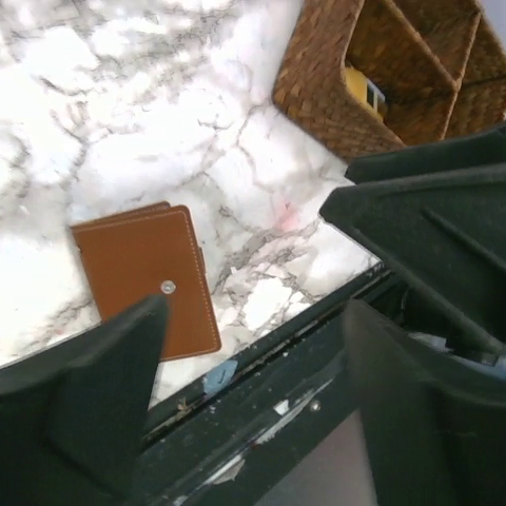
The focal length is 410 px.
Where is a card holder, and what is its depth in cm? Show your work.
Position in the image: (141, 252)
Opposite edges: (96, 301), (203, 272)
Apparent size = sqrt((203 - 96)**2 + (301 - 272)**2) = 111 px
Real size ~ 7.6 cm
Distance from the camera = focal length * real size / apparent size = 410 * 7.6 / 111 = 28.1 cm
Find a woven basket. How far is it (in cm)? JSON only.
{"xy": [458, 62], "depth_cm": 41.0}
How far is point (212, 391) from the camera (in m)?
0.373
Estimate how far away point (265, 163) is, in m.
0.369
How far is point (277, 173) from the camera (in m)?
0.378
